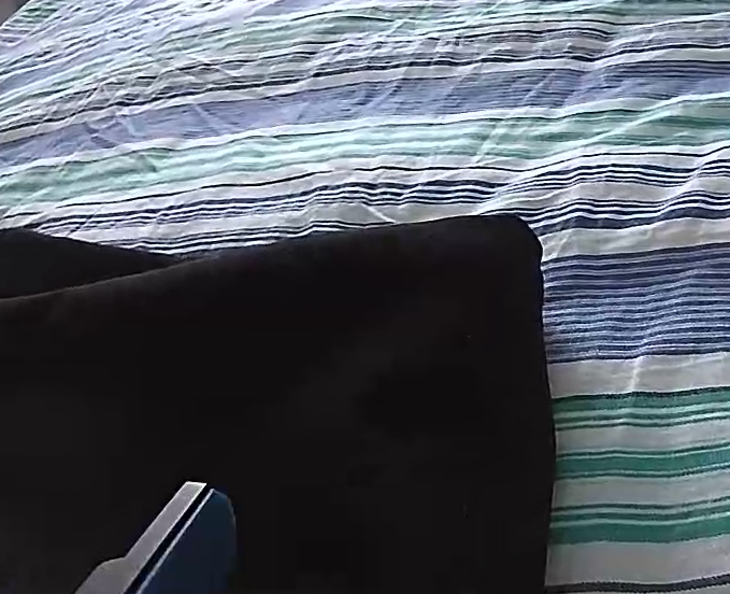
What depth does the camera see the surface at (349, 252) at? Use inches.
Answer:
8.4 in
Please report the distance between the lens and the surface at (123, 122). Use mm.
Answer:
478 mm
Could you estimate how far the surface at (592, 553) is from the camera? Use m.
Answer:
0.153 m
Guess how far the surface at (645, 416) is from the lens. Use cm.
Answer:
17.7 cm
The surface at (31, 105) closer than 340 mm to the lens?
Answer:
no
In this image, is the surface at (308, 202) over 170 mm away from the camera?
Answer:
yes
